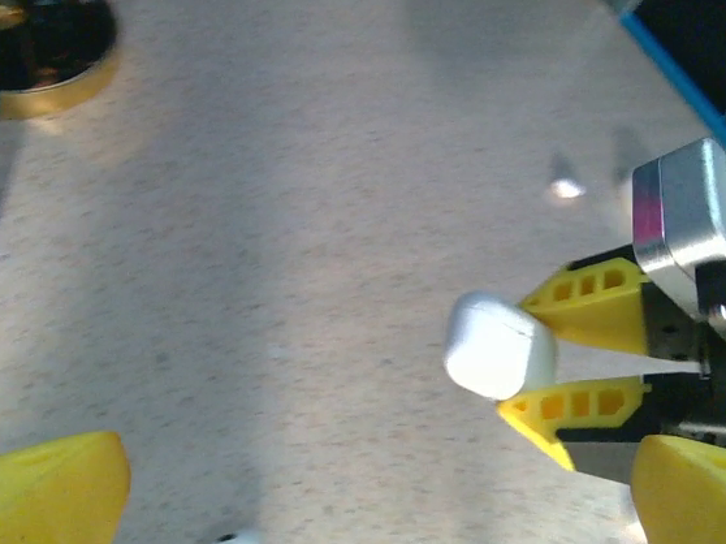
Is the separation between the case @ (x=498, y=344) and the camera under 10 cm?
No
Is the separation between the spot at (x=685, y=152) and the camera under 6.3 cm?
No
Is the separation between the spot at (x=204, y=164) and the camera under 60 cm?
Yes
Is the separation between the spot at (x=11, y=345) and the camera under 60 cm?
Yes
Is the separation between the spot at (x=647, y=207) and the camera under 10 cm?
No
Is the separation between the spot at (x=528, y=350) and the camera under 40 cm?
Yes
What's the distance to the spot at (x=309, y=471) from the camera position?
About 28.2 cm
